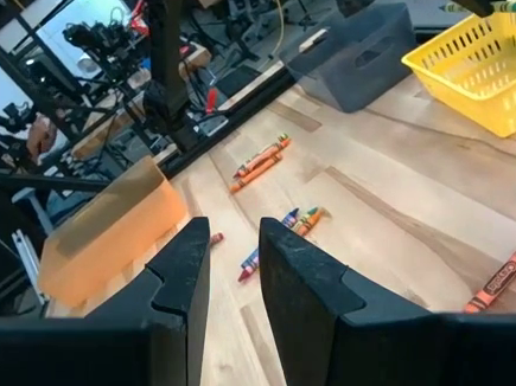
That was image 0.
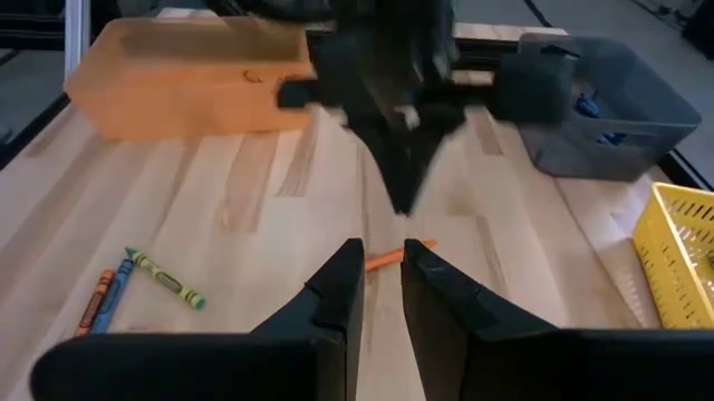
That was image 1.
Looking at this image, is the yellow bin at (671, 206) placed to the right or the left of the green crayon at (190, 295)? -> Right
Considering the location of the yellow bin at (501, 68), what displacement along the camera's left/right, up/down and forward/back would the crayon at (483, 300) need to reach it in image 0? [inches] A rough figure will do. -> 5 inches to the right; 8 inches up; 6 inches forward
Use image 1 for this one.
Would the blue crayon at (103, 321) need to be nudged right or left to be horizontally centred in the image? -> Right
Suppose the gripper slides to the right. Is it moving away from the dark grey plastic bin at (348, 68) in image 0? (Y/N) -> N
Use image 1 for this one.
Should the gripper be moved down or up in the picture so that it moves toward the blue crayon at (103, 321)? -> Down
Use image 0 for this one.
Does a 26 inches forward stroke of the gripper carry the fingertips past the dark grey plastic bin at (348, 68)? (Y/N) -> Y
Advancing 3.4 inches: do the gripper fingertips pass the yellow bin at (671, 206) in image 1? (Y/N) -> N
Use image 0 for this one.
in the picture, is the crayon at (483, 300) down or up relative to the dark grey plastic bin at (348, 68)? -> Down
